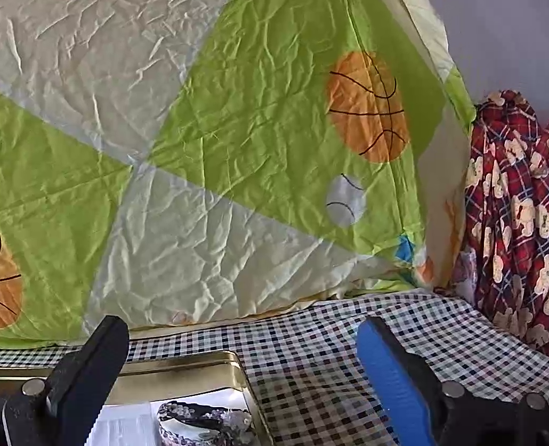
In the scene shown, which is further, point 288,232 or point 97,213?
point 288,232

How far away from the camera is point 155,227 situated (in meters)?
0.341

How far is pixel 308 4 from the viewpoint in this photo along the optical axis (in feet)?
1.244

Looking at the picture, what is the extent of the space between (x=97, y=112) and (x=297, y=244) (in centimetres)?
28.2

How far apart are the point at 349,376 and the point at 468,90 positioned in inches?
20.24

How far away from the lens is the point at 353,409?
0.749 feet

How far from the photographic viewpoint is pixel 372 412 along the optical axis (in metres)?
0.220

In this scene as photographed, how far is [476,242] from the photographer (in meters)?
0.514

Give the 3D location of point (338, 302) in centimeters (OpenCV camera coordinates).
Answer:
(8.4, 10.1, 40.7)

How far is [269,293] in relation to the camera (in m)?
0.396

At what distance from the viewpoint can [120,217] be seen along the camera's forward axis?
32.5cm

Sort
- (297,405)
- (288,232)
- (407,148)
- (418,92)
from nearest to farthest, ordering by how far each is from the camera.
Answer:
1. (297,405)
2. (288,232)
3. (407,148)
4. (418,92)

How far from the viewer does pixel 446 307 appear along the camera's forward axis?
0.360 metres

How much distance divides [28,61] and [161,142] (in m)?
0.199

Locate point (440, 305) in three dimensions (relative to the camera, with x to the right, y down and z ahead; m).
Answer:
(0.208, 0.100, 0.361)

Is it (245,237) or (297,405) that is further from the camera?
(245,237)

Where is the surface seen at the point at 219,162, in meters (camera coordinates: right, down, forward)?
(-0.060, -0.068, 0.360)

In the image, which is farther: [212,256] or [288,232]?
[288,232]

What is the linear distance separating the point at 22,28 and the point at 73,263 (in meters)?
0.298

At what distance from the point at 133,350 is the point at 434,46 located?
635 millimetres

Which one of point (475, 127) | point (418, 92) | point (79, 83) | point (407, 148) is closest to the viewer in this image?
point (79, 83)

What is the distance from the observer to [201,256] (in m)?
0.363

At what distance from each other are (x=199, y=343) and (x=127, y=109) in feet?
0.903
